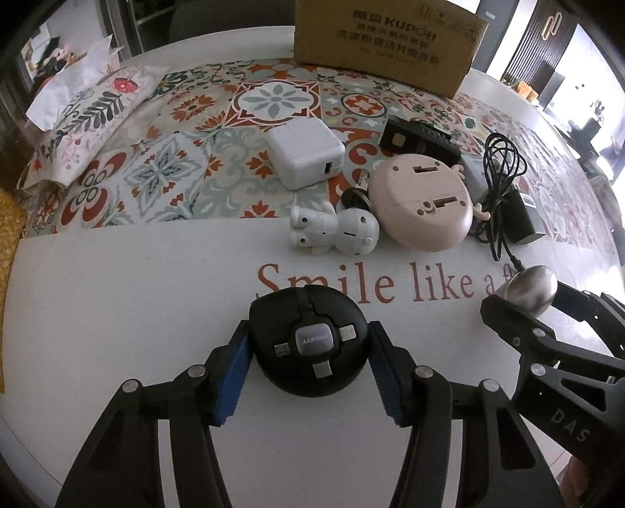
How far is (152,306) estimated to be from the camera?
0.125m

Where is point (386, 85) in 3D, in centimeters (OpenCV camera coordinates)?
(10.0, -23.3, 23.5)

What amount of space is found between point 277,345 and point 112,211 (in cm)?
17.7

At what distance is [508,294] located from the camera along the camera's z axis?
0.101 m

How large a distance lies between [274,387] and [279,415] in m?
0.017

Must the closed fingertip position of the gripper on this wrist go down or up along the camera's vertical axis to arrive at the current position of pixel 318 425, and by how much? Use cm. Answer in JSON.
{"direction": "down", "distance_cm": 5.1}

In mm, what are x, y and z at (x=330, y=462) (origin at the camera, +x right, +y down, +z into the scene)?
(11, 110, 101)

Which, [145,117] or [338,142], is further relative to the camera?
[145,117]

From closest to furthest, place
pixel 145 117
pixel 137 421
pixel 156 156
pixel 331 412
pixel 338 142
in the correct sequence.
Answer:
pixel 137 421 < pixel 331 412 < pixel 338 142 < pixel 156 156 < pixel 145 117

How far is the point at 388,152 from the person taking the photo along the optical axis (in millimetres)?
182

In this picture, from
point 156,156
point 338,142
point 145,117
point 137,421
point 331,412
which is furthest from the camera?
point 145,117

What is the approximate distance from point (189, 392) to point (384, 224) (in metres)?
0.125

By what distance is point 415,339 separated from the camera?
129mm

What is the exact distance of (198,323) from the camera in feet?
0.408

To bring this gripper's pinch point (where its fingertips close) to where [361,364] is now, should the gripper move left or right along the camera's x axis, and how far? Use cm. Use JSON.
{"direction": "right", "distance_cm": 2.4}

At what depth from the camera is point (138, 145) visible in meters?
0.175

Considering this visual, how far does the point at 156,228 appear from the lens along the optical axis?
0.469 ft

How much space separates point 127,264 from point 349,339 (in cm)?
15.2

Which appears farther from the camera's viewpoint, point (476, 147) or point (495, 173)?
point (476, 147)

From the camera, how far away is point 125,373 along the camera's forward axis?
0.108m

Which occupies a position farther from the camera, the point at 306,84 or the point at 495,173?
the point at 306,84

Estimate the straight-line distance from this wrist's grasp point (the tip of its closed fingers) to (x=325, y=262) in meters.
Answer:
0.040

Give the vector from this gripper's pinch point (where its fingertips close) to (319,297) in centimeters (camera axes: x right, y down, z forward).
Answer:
(0.5, -2.1, -2.3)

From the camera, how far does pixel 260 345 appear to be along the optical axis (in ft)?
0.323

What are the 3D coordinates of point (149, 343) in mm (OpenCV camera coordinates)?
(-98, 47, 117)

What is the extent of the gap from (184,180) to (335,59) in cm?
24.8

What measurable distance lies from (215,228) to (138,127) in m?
0.193
